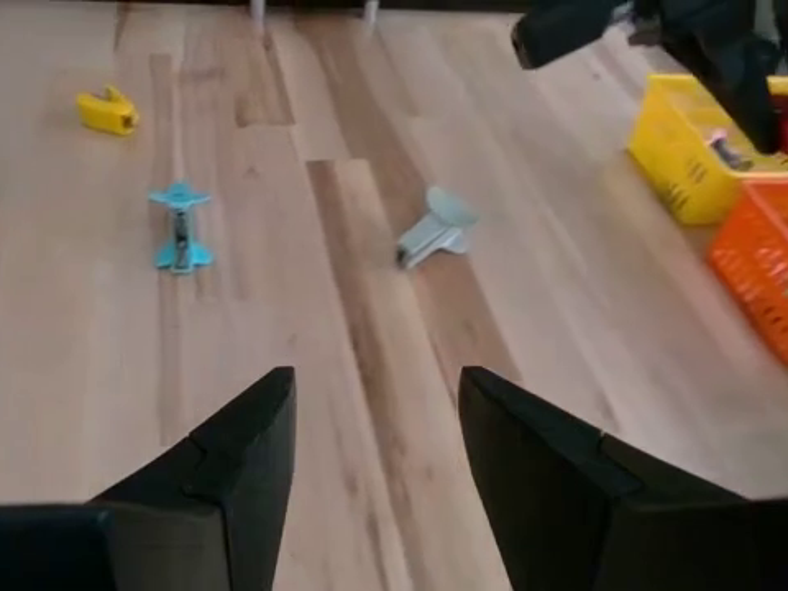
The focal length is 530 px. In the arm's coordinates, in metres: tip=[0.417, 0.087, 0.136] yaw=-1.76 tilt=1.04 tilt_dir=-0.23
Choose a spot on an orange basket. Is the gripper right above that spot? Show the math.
Orange basket: at (778, 255)
Spot straight below the gripper: (340, 556)
Error right in the image ≈ 0.251 m
Error up in the image ≈ 0.155 m
Image right, in the arm's axes = (cos(yaw), sin(yaw)) = (cos(-1.76), sin(-1.76)) = (-0.188, -0.982)
Image up, in the arm's axes = (-sin(yaw), cos(yaw)) = (0.982, -0.188)
Move = error right * image right + error up * image up = 0.251 * (-0.188, -0.982) + 0.155 * (0.982, -0.188) = (0.105, -0.276) m
New position = tip + move = (0.417, 0.087) + (0.105, -0.276) = (0.522, -0.189) m
Distance to move = sqrt(0.105^2 + (-0.276)^2) = 0.295 m
Lined up (within 0.02 m)? 0.295 >= 0.02, so no
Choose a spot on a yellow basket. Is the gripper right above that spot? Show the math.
Yellow basket: at (695, 181)
Spot straight below the gripper: (340, 556)
Error right in the image ≈ 0.240 m
Error up in the image ≈ 0.231 m
Image right, in the arm's axes = (cos(yaw), sin(yaw)) = (cos(-1.76), sin(-1.76)) = (-0.188, -0.982)
Image up, in the arm's axes = (-sin(yaw), cos(yaw)) = (0.982, -0.188)
Move = error right * image right + error up * image up = 0.240 * (-0.188, -0.982) + 0.231 * (0.982, -0.188) = (0.182, -0.279) m
New position = tip + move = (0.417, 0.087) + (0.182, -0.279) = (0.599, -0.192) m
Distance to move = sqrt(0.182^2 + (-0.279)^2) = 0.333 m
Lined up (within 0.02 m)? 0.333 >= 0.02, so no
